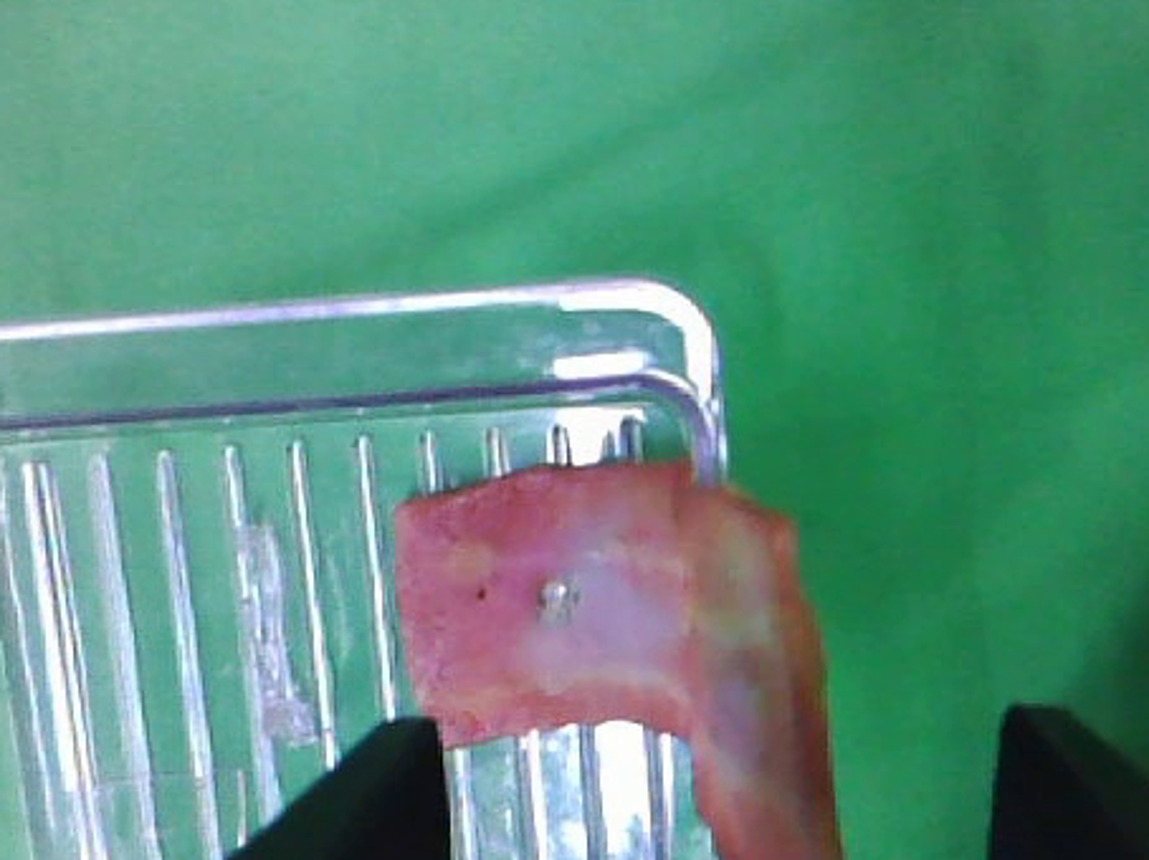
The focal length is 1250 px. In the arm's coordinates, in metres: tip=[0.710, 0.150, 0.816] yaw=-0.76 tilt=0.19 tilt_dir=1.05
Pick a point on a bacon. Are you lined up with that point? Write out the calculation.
Bacon: pixel (618, 643)
Spot straight below the gripper: (714, 774)
Offset right in the image ≈ -0.017 m
Offset up in the image ≈ -0.011 m (measured in the arm's xy plane; from this camera angle, the point appears above the landing spot)
Image right, in the arm's axes = (cos(yaw), sin(yaw)) = (cos(-0.76), sin(-0.76)) = (0.725, -0.689)
Image up, in the arm's axes = (-sin(yaw), cos(yaw)) = (0.689, 0.725)
Move = offset right * image right + offset up * image up = -0.017 * (0.725, -0.689) + (-0.011) * (0.689, 0.725) = (-0.020, 0.004) m
New position = tip + move = (0.710, 0.150) + (-0.020, 0.004) = (0.690, 0.154) m
Distance to move = sqrt((-0.020)^2 + 0.004^2) = 0.02040 m
Lined up (within 0.02 m)? 0.02040 >= 0.02, so no
